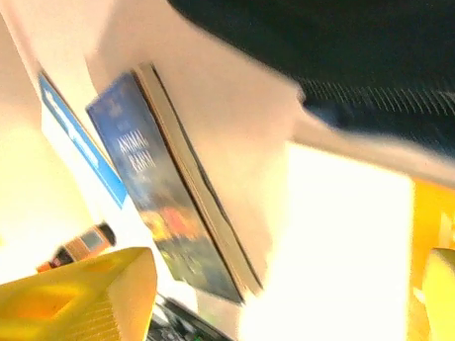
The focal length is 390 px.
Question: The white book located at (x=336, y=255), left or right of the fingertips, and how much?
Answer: right by 0.030 meters

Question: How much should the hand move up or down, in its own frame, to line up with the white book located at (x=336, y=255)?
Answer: down by 0.108 meters

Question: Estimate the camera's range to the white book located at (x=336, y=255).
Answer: 0.243 meters

